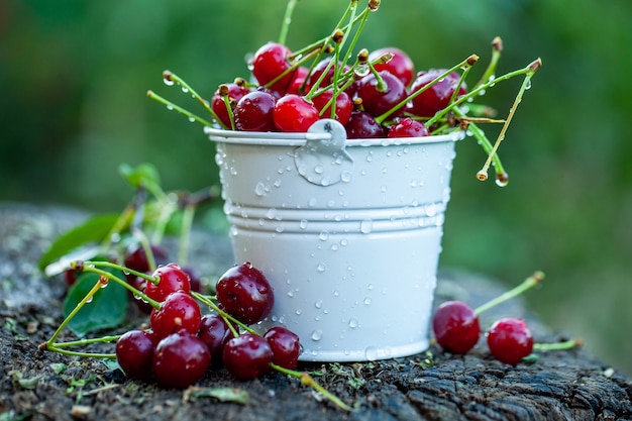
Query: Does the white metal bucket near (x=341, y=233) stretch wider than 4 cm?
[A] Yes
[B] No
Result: A
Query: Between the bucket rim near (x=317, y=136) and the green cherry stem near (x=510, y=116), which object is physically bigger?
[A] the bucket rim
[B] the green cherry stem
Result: A
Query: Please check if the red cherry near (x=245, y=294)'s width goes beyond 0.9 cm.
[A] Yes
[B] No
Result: A
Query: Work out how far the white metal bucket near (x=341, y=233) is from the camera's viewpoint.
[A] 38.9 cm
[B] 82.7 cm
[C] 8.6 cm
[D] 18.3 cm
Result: A
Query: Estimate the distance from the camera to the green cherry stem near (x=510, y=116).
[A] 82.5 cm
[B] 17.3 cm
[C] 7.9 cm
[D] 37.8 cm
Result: D
